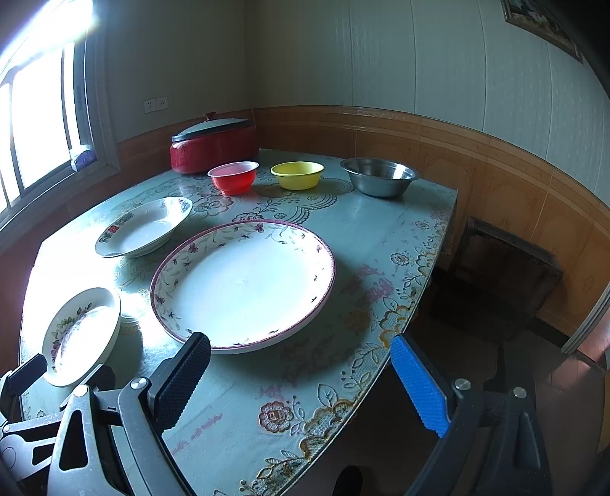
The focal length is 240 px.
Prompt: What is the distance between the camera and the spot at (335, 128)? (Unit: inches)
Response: 51.2

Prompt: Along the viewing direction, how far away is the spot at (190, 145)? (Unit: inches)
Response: 23.5

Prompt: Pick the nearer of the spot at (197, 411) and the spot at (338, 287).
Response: spot at (197, 411)

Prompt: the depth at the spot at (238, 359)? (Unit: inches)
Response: 7.6

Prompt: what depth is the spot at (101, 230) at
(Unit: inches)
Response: 16.6

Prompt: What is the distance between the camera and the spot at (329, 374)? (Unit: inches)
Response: 7.1

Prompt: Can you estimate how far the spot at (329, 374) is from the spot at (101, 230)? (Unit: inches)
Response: 23.5

